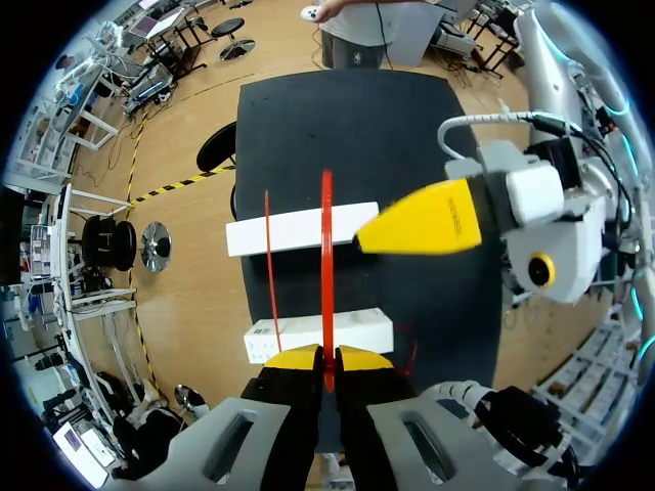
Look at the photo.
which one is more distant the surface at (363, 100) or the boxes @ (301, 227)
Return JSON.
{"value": "surface at (363, 100)"}
